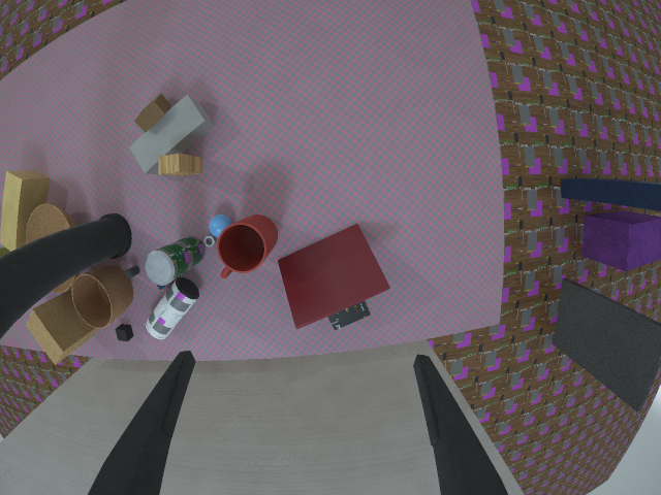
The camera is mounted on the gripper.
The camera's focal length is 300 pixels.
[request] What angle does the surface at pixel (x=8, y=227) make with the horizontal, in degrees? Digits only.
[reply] 0
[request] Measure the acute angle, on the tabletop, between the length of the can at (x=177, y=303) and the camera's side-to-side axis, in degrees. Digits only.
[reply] 46
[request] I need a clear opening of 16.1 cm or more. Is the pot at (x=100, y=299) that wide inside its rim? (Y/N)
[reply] N.
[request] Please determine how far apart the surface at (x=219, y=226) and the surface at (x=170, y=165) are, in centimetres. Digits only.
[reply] 12.8
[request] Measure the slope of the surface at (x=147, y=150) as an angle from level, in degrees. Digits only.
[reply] 0
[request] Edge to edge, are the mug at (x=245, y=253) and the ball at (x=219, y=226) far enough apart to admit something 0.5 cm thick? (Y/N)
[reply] Y.
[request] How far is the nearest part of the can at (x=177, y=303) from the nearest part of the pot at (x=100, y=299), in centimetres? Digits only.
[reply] 5.2
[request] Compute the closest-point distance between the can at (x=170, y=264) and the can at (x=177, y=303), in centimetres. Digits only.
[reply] 2.5
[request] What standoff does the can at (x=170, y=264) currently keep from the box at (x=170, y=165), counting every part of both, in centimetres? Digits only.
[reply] 11.0
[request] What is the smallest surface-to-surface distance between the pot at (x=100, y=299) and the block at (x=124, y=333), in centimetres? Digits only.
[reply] 3.3
